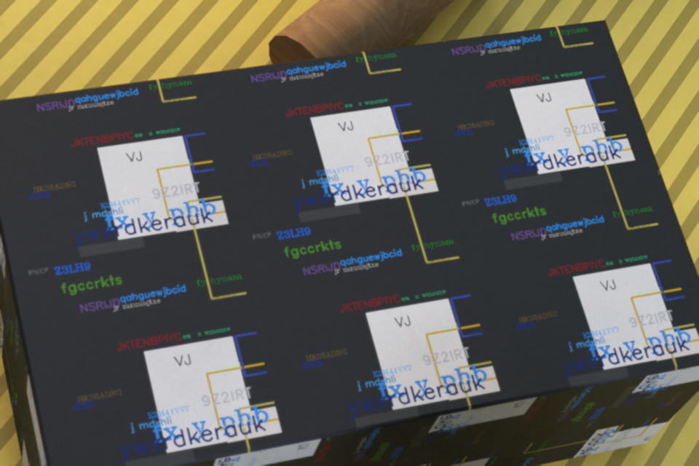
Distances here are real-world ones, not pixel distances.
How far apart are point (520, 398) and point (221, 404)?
0.070 metres

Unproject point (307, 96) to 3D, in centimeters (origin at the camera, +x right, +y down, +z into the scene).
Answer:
(-1.0, -3.4, 44.5)

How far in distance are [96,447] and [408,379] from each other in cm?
7.3

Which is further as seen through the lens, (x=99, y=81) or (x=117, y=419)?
(x=99, y=81)

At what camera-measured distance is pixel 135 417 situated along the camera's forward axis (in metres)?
0.401

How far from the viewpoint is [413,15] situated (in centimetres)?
51.3

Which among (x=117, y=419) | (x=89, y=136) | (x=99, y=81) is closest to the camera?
(x=117, y=419)

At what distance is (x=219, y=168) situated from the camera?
0.432 metres

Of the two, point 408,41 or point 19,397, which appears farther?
point 408,41

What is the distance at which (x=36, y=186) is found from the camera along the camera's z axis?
0.421 metres

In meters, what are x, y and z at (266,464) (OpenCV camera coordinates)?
(-0.019, 0.053, 0.414)

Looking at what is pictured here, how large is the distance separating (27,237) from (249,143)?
5.9 centimetres

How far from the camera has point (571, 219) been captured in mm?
443

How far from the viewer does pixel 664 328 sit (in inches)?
17.12

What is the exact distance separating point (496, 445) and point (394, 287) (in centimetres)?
5.4

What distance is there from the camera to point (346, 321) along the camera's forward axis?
420 millimetres

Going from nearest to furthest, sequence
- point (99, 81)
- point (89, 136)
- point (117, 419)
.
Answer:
point (117, 419), point (89, 136), point (99, 81)

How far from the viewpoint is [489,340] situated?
1.394 feet

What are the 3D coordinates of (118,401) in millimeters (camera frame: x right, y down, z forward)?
(-52, 38, 401)

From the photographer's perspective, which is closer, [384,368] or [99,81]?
[384,368]

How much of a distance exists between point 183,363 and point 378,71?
3.70 inches

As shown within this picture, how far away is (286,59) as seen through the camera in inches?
19.93

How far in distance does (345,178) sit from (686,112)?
0.147 meters
